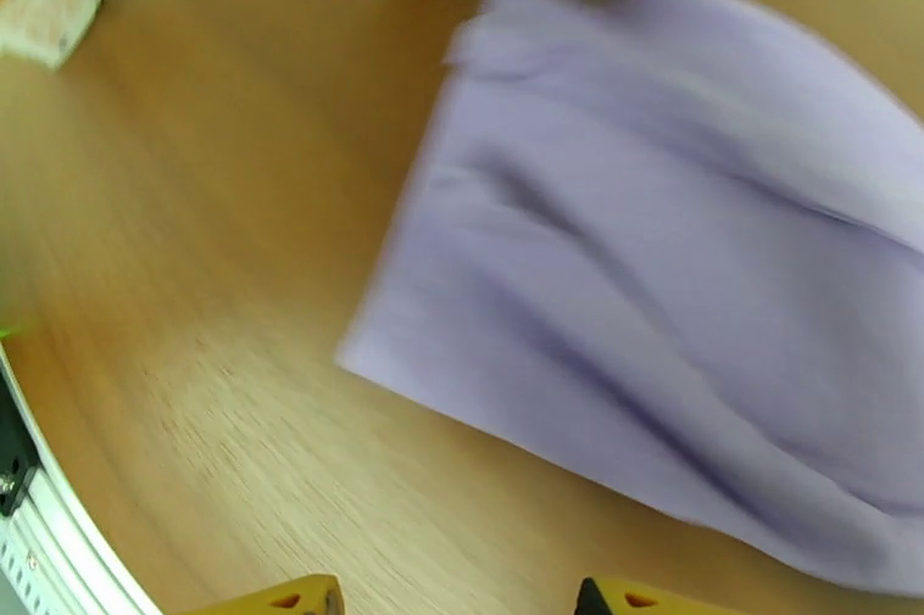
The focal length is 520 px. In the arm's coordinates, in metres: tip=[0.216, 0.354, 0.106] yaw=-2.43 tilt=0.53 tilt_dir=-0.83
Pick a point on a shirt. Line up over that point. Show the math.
Shirt: at (695, 292)
Where the gripper would land: (482, 476)
Gap right in the picture: about 0.084 m
Gap up in the picture: about 0.068 m
Picture right, in the arm's axes = (cos(yaw), sin(yaw)) = (cos(-2.43), sin(-2.43)) = (-0.757, -0.653)
Picture up, in the arm's axes = (-sin(yaw), cos(yaw)) = (0.653, -0.757)
Move = gap right * picture right + gap up * picture up = 0.084 * (-0.757, -0.653) + 0.068 * (0.653, -0.757) = (-0.019, -0.106) m
Goal = tip + move = (0.216, 0.354) + (-0.019, -0.106) = (0.197, 0.248) m
Length of the move = sqrt((-0.019)^2 + (-0.106)^2) = 0.108 m
Already lined up (within 0.02 m)? 0.108 >= 0.02, so no
